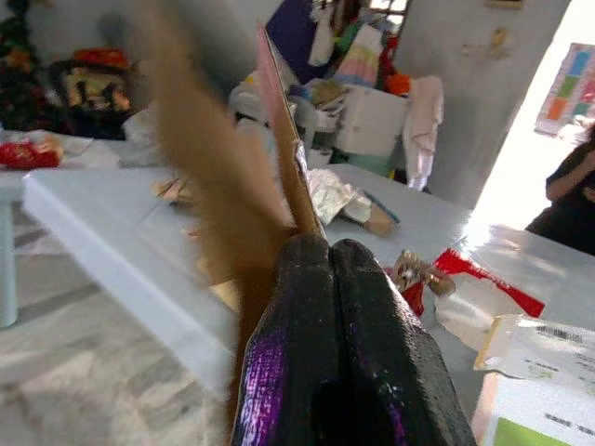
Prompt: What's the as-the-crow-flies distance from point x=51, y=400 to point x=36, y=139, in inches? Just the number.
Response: 34.1

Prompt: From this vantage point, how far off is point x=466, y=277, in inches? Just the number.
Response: 15.1

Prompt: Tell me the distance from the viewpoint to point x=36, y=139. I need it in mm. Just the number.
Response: 1299

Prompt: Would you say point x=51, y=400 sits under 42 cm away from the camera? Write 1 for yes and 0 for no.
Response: 0

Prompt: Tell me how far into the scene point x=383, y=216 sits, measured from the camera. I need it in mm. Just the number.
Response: 566

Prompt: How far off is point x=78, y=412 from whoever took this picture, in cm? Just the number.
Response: 93.2

